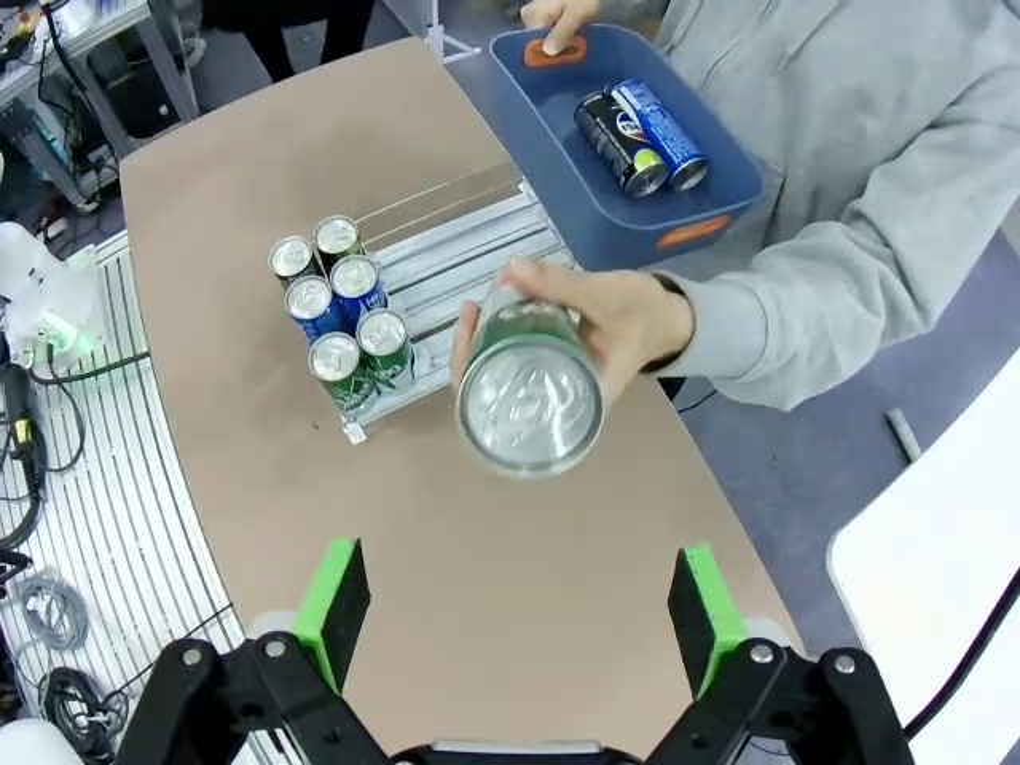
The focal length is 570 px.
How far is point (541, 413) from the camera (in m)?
0.196
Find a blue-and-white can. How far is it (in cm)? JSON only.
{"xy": [689, 166], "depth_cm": 52.5}
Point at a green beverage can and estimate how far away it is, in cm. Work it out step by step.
Location: (335, 357)
Opposite edges: (321, 383), (362, 362)
Span in the image = sqrt((362 - 321)**2 + (383 - 362)**2) = 46 px
Real span ~ 4.7 cm
Depth = focal length * real span / span in the image = 570 * 4.7 / 46 = 58.2 cm
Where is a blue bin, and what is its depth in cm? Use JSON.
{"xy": [611, 230], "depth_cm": 45.4}
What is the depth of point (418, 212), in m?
0.778
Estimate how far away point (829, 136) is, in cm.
43.0
